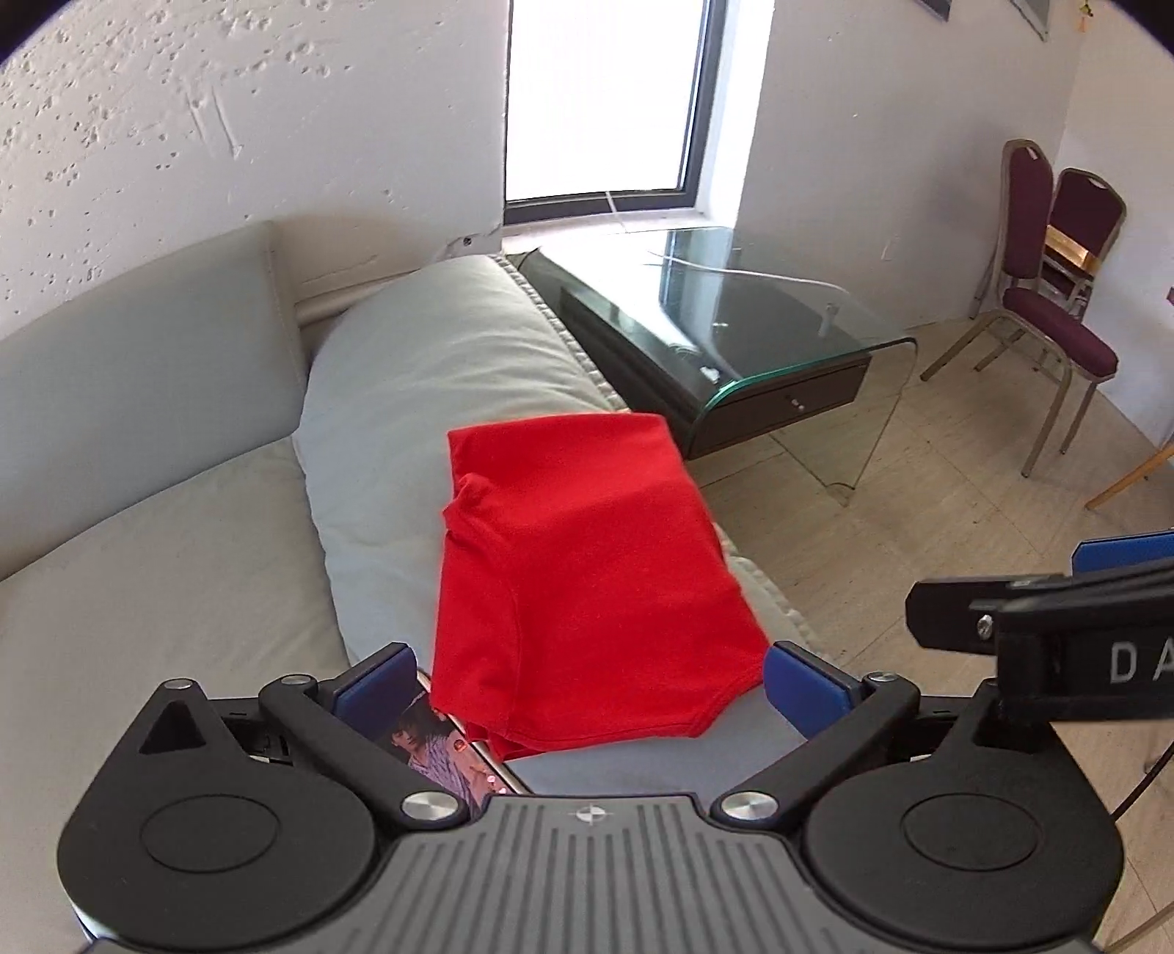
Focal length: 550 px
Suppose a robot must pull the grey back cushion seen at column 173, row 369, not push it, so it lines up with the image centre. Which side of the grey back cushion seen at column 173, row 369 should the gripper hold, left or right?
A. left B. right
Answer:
B.
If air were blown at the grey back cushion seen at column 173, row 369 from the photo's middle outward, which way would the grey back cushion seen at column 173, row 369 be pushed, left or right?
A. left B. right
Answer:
A.
